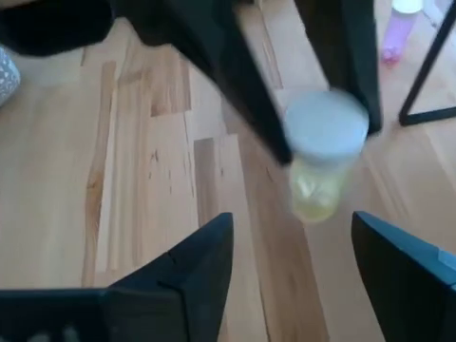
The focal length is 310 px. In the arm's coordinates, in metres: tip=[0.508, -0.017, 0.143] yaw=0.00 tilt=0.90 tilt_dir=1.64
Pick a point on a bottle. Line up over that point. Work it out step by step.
Bottle: pixel (320, 156)
Where the gripper would land: (298, 294)
Error right in the picture ≈ 0.008 m
Error up in the picture ≈ 0.014 m
Picture right, in the arm's axes = (cos(yaw), sin(yaw)) = (cos(0.00), sin(0.00)) = (1.000, 0.000)
Picture up, in the arm's axes = (-sin(yaw), cos(yaw)) = (0.000, 1.000)
Move = error right * picture right + error up * picture up = 0.008 * (1.000, 0.000) + 0.014 * (0.000, 1.000) = (0.008, 0.014) m
Goal = tip + move = (0.508, -0.017) + (0.008, 0.014) = (0.516, -0.003) m
Length of the move = sqrt(0.008^2 + 0.014^2) = 0.016 m
Lined up before moving (within 0.02 m)? 0.016 < 0.02, so yes
